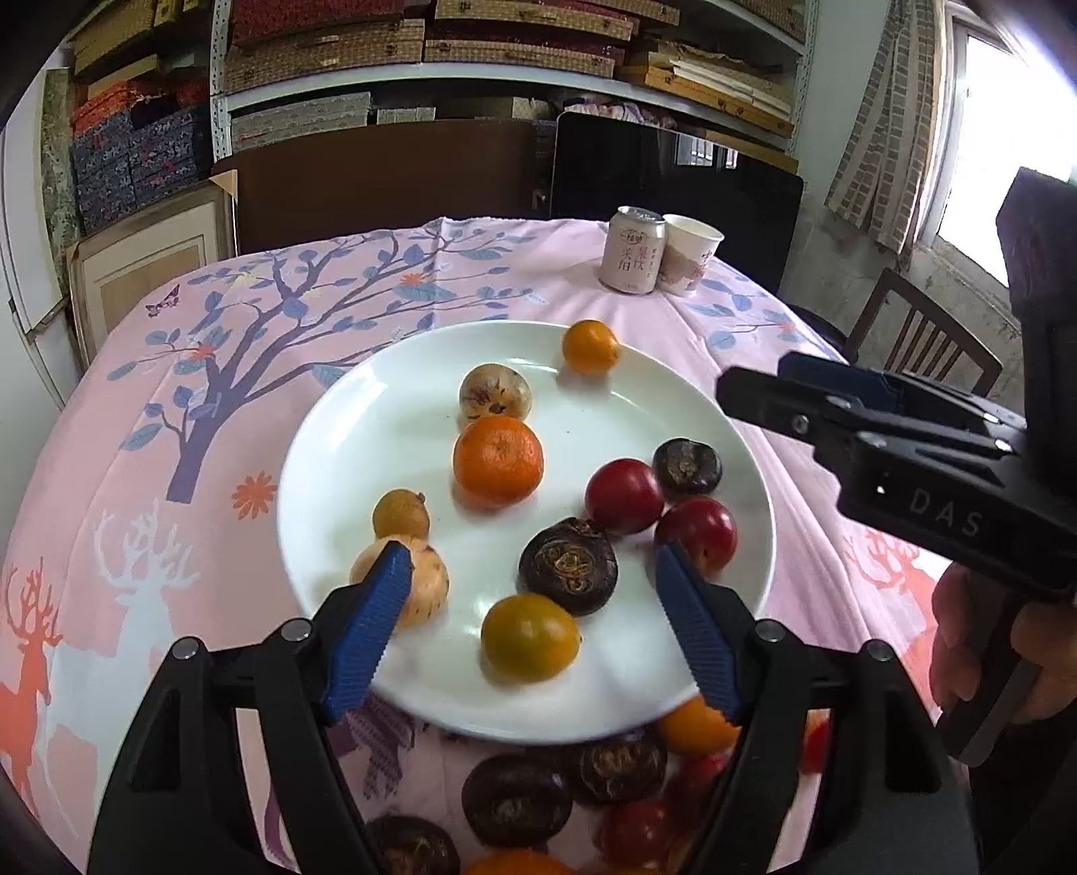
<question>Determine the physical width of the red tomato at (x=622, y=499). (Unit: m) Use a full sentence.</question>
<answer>The true width of the red tomato at (x=622, y=499) is 0.038 m.</answer>
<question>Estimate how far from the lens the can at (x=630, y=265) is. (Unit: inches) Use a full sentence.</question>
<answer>Measured from the camera, the can at (x=630, y=265) is 16.1 in away.</answer>
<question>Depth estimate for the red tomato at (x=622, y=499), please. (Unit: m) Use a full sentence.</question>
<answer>Along the camera's viewing axis, the red tomato at (x=622, y=499) is 0.189 m out.</answer>
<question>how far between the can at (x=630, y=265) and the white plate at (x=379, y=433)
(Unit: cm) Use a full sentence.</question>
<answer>The segment joining the can at (x=630, y=265) and the white plate at (x=379, y=433) has a length of 32.1 cm.</answer>
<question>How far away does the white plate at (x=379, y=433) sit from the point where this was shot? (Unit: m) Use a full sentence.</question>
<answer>The distance between the lens and the white plate at (x=379, y=433) is 0.232 m.</answer>
